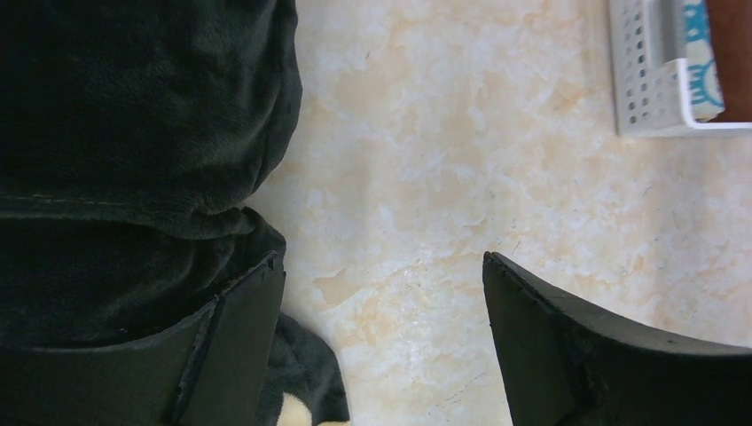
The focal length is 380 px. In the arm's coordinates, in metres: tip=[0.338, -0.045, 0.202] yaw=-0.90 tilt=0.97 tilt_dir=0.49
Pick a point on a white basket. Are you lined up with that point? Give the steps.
White basket: at (651, 75)
Spot straight below the gripper: (325, 250)
Gap right in the image: about 0.316 m
Gap up in the image: about 0.174 m
Image right, in the arm's axes = (cos(yaw), sin(yaw)) = (cos(-0.90), sin(-0.90)) = (0.622, -0.783)
Image up, in the arm's axes = (-sin(yaw), cos(yaw)) = (0.783, 0.622)
Move = gap right * image right + gap up * image up = 0.316 * (0.622, -0.783) + 0.174 * (0.783, 0.622) = (0.333, -0.139) m
Target = tip + move = (0.338, -0.045) + (0.333, -0.139) = (0.671, -0.184) m
Distance to move = sqrt(0.333^2 + (-0.139)^2) = 0.361 m
Lined up (within 0.02 m)? 0.361 >= 0.02, so no
